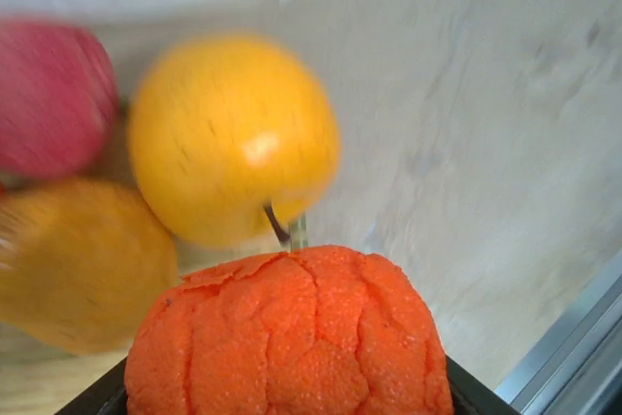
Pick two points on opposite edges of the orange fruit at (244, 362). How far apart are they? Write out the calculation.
Physical size: about 5.6 cm
Endpoints: (127, 362), (444, 362)
Size in the image = 444 - 127 = 317 px
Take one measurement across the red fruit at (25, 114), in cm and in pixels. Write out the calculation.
Physical size: about 5.3 cm
Endpoints: (15, 171), (42, 22)
Size in the image = sqrt((42 - 15)^2 + (171 - 22)^2) = 151 px
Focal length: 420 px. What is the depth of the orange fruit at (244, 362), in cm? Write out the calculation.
Depth = focal length * physical size / size in the image = 420 * 5.6 / 317 = 7.4 cm
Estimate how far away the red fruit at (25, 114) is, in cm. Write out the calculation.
Depth = focal length * physical size / size in the image = 420 * 5.3 / 151 = 14.7 cm
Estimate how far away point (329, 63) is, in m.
0.242
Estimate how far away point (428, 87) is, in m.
0.254
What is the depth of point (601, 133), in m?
0.279
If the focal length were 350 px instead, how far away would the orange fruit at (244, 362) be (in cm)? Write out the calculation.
Depth = focal length * physical size / size in the image = 350 * 5.6 / 317 = 6.2 cm
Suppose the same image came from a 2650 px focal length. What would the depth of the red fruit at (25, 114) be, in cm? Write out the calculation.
Depth = focal length * physical size / size in the image = 2650 * 5.3 / 151 = 93.0 cm
